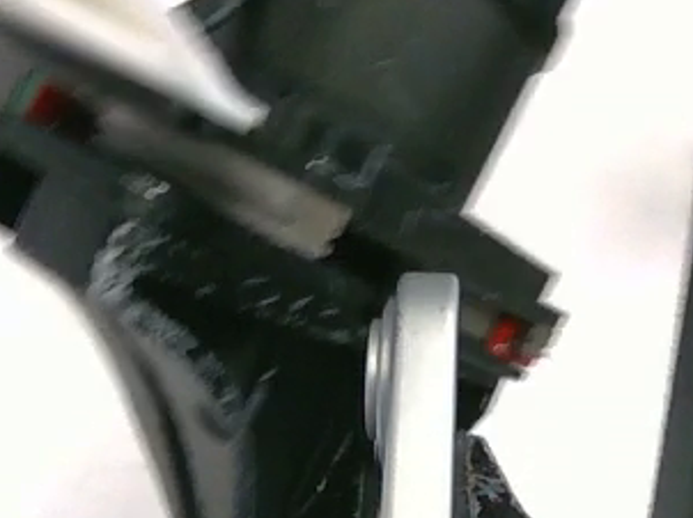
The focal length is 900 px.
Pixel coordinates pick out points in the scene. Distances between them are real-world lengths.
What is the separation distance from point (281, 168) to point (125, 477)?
0.321m

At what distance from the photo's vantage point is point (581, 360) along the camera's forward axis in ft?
1.453

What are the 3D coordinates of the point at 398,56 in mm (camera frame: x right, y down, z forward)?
(8, -30, 138)

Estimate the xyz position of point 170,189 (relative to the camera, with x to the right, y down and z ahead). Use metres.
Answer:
(-0.022, -0.009, 0.120)

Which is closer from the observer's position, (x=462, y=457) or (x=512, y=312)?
(x=462, y=457)

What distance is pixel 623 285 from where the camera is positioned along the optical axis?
1.527ft

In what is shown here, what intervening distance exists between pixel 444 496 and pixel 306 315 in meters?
0.045

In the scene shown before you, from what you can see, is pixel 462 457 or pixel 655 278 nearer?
pixel 462 457

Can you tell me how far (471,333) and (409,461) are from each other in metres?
0.064

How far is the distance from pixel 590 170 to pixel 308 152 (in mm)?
408

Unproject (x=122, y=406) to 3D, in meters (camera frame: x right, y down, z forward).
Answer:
(-0.103, 0.069, 0.422)

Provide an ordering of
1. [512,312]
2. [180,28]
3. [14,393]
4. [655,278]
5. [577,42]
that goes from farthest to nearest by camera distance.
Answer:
[577,42] > [655,278] > [14,393] > [512,312] > [180,28]

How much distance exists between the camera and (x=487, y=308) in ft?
0.525

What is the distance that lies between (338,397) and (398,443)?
0.058m

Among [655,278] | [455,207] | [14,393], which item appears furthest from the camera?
[655,278]

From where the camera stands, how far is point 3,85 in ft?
0.446

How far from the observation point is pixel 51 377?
1.402 ft

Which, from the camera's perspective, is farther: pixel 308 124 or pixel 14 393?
pixel 14 393

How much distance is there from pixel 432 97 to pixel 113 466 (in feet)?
1.032

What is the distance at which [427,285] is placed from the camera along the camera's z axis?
12.0 centimetres

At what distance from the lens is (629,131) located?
0.515 m

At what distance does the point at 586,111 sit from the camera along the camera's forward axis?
521 millimetres

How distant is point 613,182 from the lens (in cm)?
49.7
